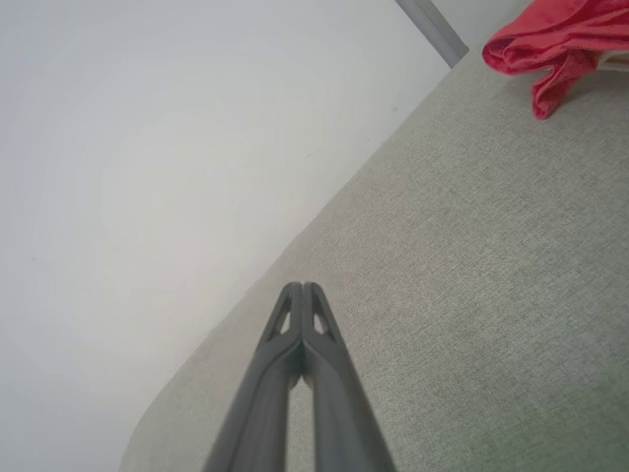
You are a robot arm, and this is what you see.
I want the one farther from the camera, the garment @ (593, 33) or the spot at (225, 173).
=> the spot at (225, 173)
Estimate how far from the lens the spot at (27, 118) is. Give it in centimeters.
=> ~35.2 centimeters
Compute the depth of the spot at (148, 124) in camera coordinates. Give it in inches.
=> ~15.4 inches
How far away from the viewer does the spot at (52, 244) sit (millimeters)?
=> ~423 millimeters
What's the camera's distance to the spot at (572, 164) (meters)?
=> ~0.180 meters
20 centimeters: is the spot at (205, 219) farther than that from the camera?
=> yes
